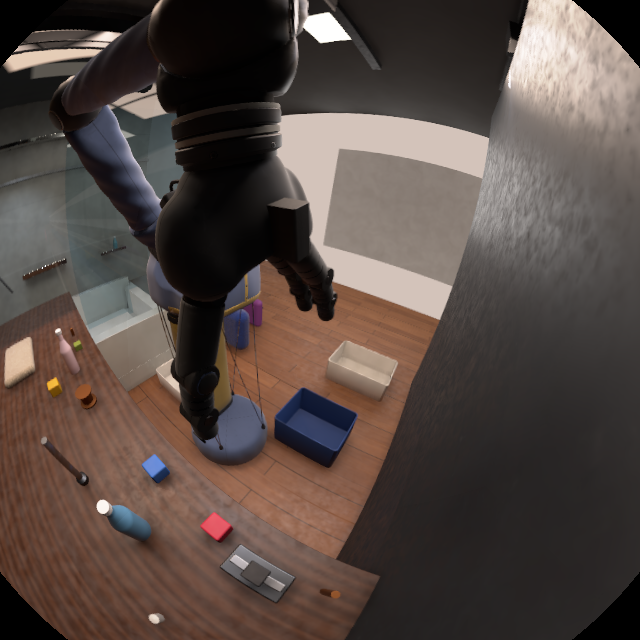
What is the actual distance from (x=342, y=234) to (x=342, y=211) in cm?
69.2

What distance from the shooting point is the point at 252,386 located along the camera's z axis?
2070 mm

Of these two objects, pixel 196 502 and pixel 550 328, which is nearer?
pixel 550 328

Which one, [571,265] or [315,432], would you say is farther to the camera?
[315,432]

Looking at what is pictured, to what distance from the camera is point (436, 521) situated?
1.124 ft

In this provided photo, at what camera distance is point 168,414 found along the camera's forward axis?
1600 millimetres

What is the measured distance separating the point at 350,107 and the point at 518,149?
10.145ft

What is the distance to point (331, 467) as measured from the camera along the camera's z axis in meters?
1.504

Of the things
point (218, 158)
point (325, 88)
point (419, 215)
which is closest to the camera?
point (218, 158)

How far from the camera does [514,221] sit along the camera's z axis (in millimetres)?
565

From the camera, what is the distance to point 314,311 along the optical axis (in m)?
3.470

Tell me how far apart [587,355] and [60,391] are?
1.480m

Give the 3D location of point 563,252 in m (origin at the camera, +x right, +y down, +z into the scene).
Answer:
(0.419, -0.116, 0.262)

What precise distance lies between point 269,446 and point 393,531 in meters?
1.242

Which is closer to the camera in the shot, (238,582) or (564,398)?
(564,398)

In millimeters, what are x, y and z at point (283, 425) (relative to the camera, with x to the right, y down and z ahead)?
(-241, 696, 1506)

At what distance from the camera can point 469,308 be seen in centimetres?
96.9

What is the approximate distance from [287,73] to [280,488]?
1740 mm

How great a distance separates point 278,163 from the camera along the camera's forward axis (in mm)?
114

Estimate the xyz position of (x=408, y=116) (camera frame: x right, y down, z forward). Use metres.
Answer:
(1.203, -2.767, 2.376)

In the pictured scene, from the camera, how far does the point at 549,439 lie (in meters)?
0.180

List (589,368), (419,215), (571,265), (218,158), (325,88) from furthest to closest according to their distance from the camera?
1. (419,215)
2. (325,88)
3. (571,265)
4. (589,368)
5. (218,158)

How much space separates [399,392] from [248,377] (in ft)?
4.793
